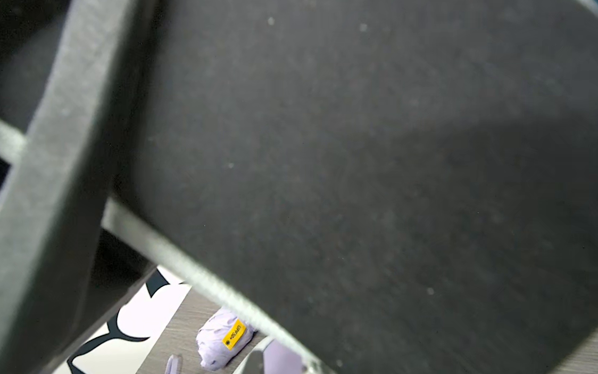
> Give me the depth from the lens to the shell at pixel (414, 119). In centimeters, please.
About 5.9 cm
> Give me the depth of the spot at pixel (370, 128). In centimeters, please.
About 6.0 cm
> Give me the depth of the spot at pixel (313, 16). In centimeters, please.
About 5.9 cm
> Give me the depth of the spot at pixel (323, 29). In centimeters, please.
About 5.9 cm
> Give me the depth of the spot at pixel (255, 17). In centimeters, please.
About 6.0 cm
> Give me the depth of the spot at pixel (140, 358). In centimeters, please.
About 64.4 cm
